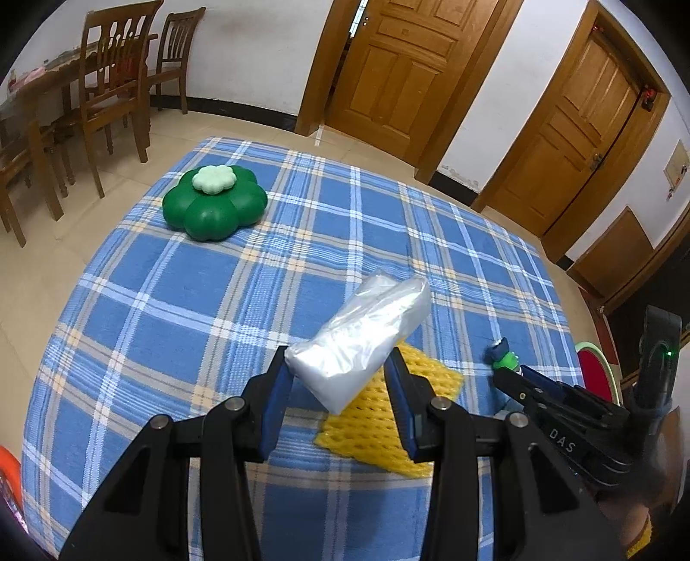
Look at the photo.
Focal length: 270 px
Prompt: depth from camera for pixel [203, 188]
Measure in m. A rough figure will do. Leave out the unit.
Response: 0.19

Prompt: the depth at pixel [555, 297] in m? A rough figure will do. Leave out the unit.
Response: 0.31

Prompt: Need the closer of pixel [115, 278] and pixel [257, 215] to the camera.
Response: pixel [115, 278]

